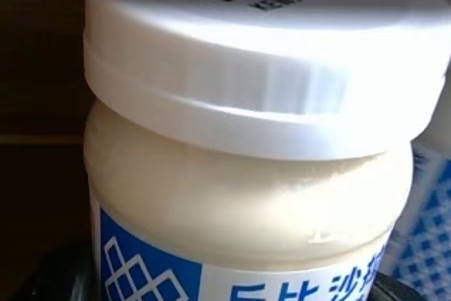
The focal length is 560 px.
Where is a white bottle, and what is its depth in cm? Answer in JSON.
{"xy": [265, 83], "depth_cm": 6.2}
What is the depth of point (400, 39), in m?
0.065
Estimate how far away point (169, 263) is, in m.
0.079
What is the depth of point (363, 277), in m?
0.084
